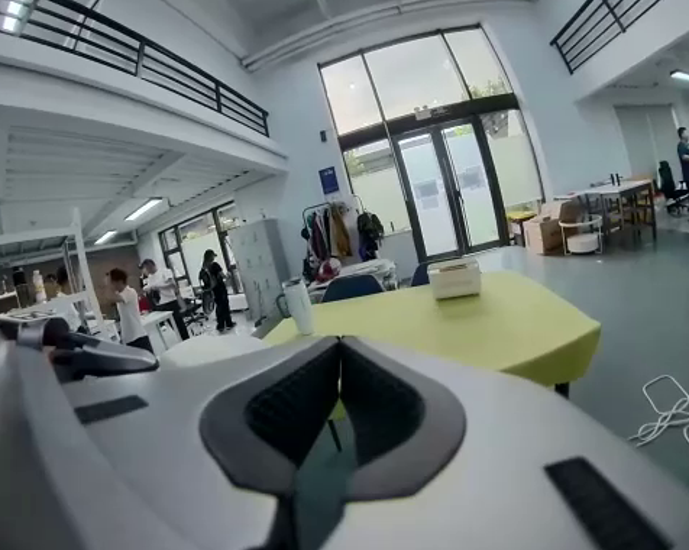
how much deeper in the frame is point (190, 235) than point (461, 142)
approximately 1.81 meters
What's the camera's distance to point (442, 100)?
approximately 2.95 meters
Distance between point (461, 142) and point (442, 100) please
approximately 0.87 meters
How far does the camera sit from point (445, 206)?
approximately 3.53 meters
